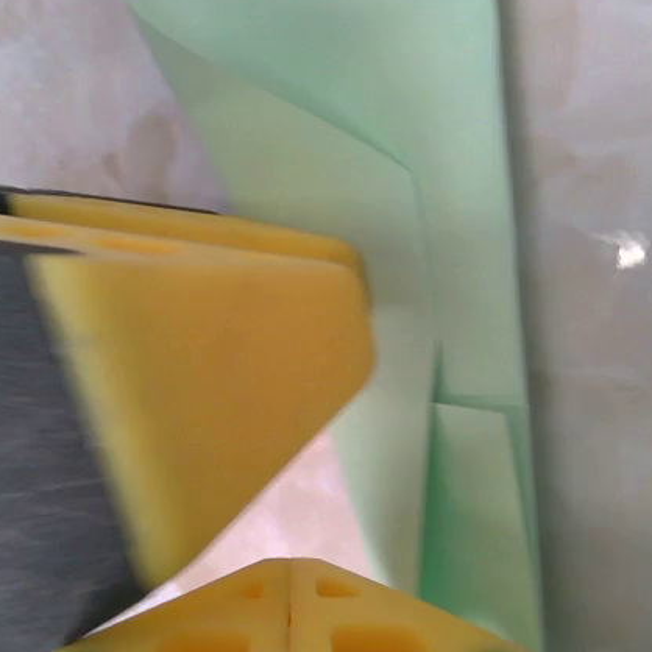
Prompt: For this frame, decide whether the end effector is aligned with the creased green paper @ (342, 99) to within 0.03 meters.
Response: No.

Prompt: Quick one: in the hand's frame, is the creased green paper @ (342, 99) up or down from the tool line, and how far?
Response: 0.067 meters up.

